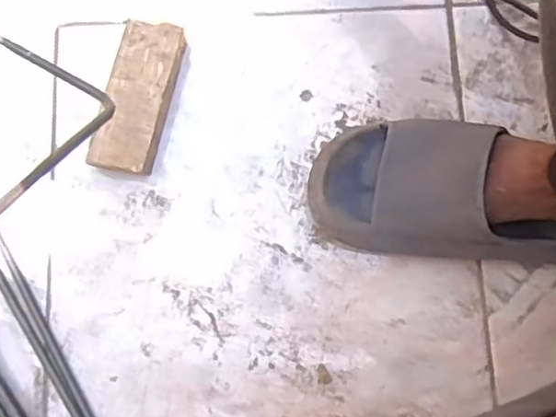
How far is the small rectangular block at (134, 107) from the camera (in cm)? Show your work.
Edge pixels: (159, 23), (116, 172)
Physical span ~ 14.9 cm
Span in pixels = sqrt((159 - 116)**2 + (172 - 23)**2) = 155 px
Focal length ~ 650 px
Distance = focal length * physical span / span in pixels = 650 * 14.9 / 155 = 62.5 cm
